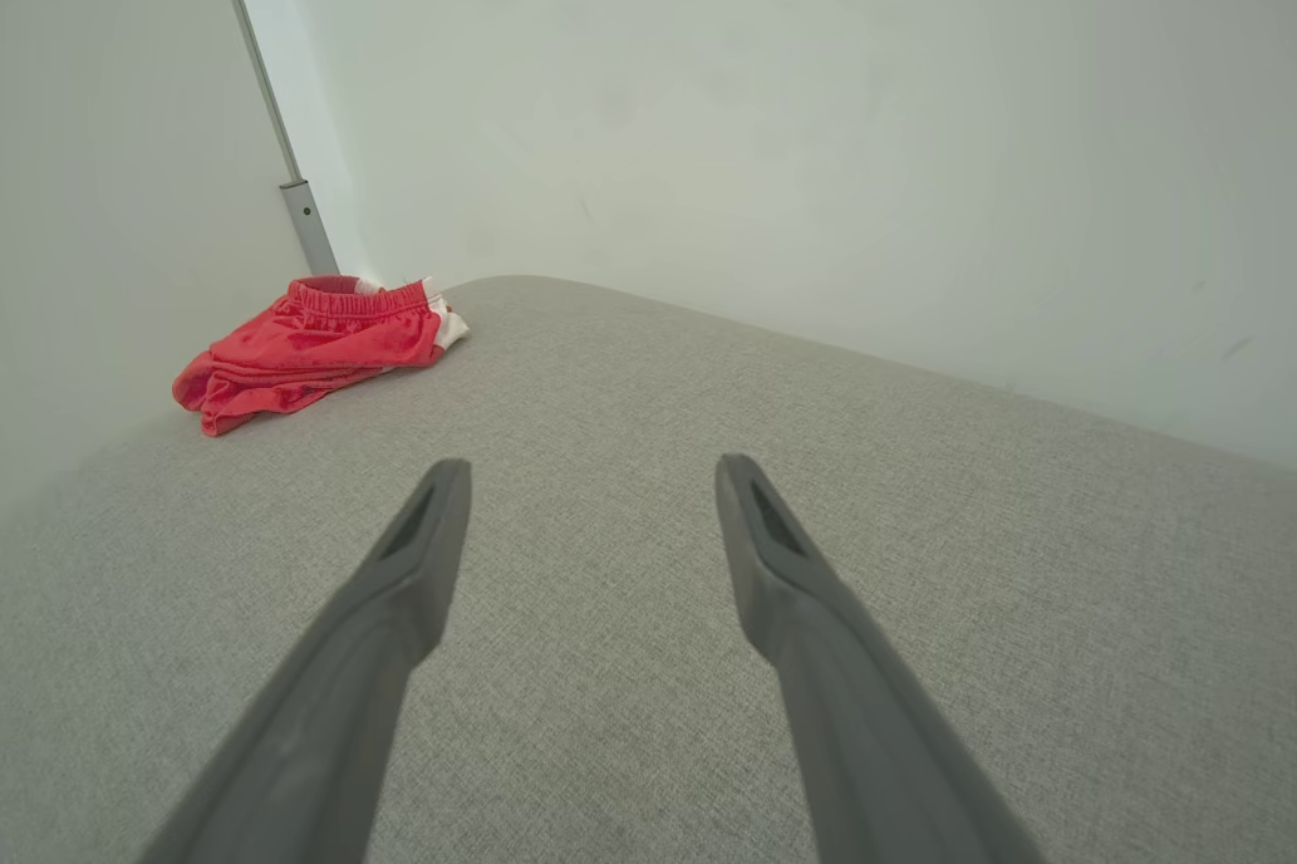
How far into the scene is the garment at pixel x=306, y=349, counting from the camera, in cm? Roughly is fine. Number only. 41
